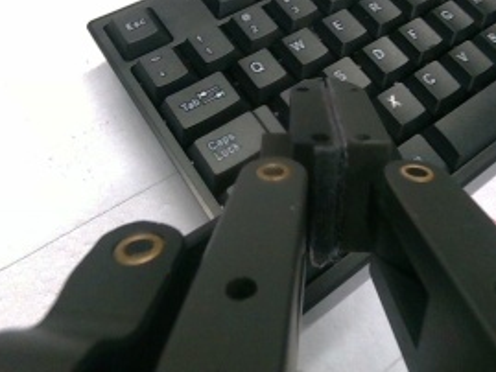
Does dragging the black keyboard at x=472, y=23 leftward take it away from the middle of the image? no
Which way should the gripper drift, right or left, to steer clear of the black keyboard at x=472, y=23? left
